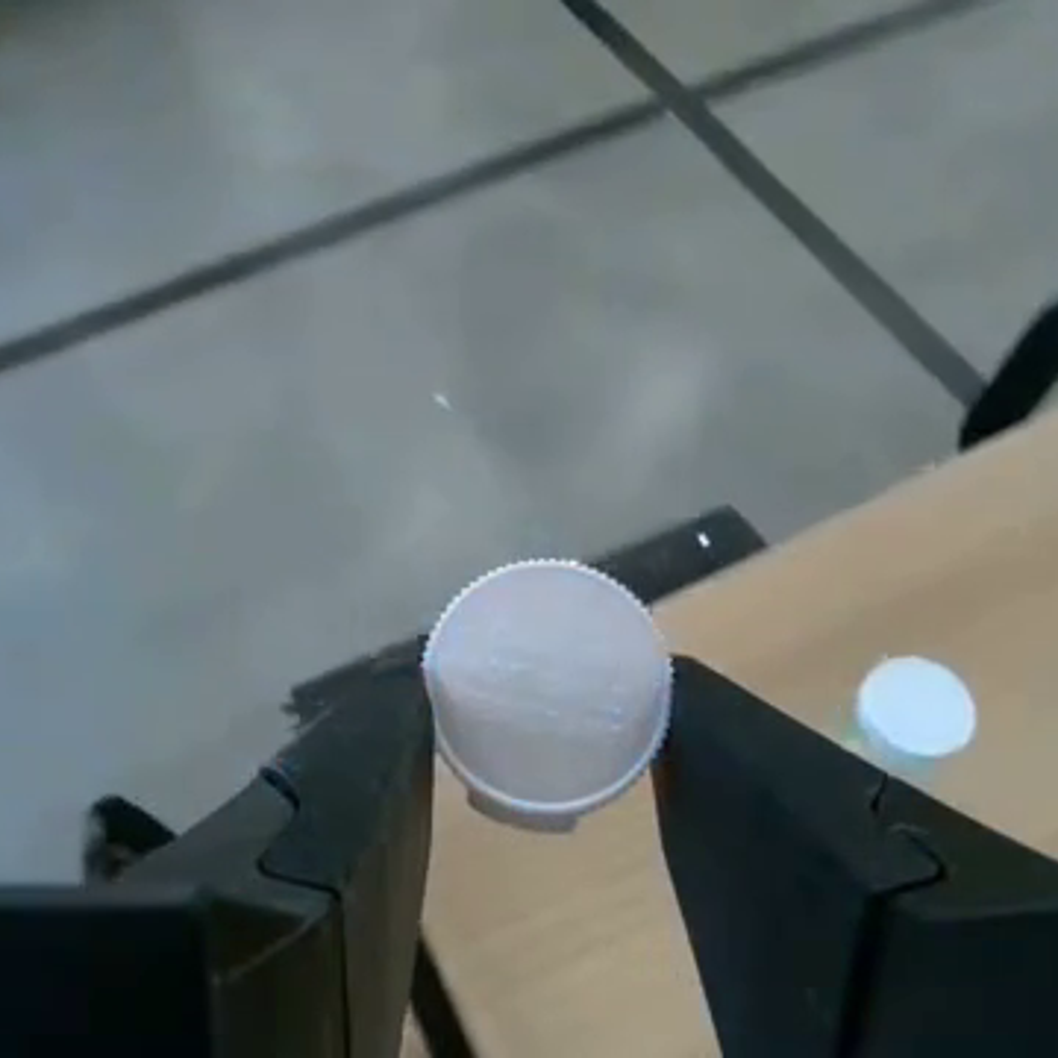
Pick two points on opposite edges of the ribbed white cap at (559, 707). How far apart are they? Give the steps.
True span ~ 2.7 cm
Opposite edges: (471, 582), (622, 796)
Span in pixels = sqrt((622 - 471)**2 + (796 - 582)**2) = 262 px
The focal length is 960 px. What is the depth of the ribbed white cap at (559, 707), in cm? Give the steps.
Depth = focal length * true span / span in pixels = 960 * 2.7 / 262 = 9.9 cm
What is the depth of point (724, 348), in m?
1.62
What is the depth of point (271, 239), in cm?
185.4
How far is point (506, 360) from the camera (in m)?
1.64
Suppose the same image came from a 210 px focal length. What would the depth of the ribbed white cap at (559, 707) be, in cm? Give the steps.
Depth = focal length * true span / span in pixels = 210 * 2.7 / 262 = 2.2 cm
